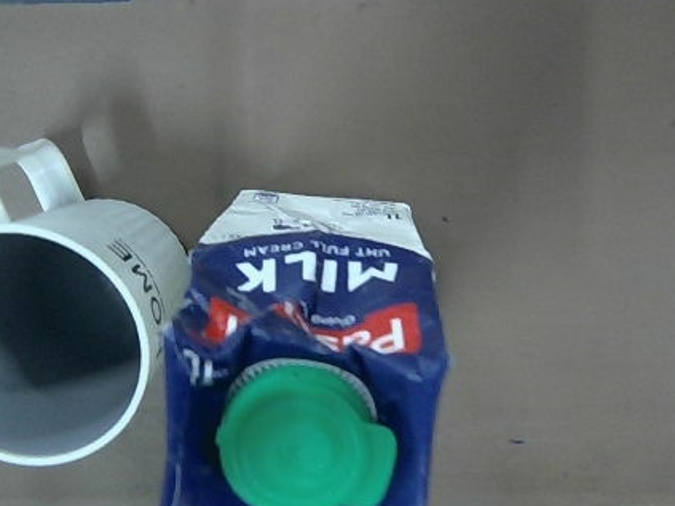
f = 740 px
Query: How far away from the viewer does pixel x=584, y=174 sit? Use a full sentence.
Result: Pixel x=584, y=174 lies at roughly 32.8 cm from the camera.
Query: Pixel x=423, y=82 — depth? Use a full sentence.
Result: Seen from the camera, pixel x=423, y=82 lies at a depth of 31.8 cm.
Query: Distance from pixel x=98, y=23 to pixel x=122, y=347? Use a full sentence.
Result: From pixel x=122, y=347 to pixel x=98, y=23 it is 14.1 cm.
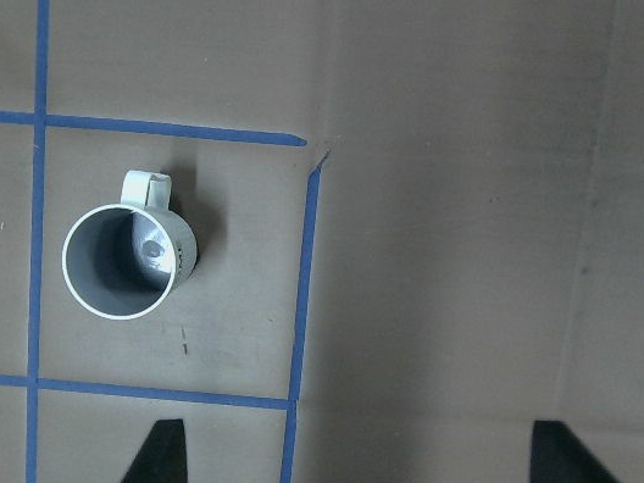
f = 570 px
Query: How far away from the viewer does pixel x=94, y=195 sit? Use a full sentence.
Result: Pixel x=94, y=195 lies at roughly 49.4 cm from the camera.
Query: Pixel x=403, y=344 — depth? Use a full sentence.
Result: Seen from the camera, pixel x=403, y=344 lies at a depth of 51.2 cm.
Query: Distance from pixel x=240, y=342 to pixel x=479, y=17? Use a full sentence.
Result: From pixel x=479, y=17 to pixel x=240, y=342 it is 34.8 cm.
